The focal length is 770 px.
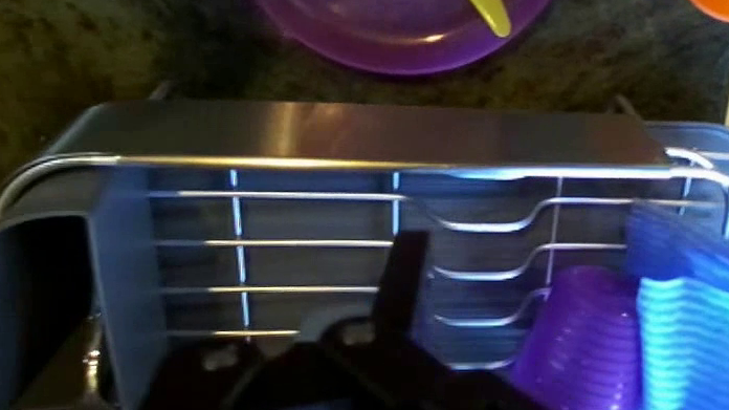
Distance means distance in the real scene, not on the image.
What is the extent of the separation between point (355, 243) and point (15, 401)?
17.4 centimetres

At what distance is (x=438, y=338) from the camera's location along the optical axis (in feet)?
1.584

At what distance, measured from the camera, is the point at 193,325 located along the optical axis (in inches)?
18.48

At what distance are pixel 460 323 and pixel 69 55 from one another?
0.884 feet

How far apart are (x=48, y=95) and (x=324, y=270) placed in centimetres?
18.1

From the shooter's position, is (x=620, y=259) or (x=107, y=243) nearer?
(x=107, y=243)

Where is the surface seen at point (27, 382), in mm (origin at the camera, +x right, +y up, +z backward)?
(-150, -80, -382)

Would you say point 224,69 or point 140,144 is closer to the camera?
point 140,144

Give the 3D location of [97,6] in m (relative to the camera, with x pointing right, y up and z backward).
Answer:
(-0.140, 0.106, -0.436)

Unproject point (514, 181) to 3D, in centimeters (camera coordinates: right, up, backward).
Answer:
(8.4, 1.3, -42.4)

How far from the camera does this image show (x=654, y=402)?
1.302 ft

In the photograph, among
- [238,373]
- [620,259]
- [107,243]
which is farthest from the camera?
[620,259]

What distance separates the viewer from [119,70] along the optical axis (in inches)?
17.80

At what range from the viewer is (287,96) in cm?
45.4

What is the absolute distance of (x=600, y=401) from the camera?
1.302 ft

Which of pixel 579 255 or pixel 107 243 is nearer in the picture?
pixel 107 243

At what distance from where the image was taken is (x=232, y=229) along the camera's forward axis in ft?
1.447

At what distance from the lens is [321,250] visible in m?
0.448

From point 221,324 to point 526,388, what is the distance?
18.0cm

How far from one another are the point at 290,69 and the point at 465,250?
0.474ft

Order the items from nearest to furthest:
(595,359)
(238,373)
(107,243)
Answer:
(238,373), (107,243), (595,359)

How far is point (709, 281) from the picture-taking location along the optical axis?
37.0cm

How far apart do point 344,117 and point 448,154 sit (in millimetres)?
65
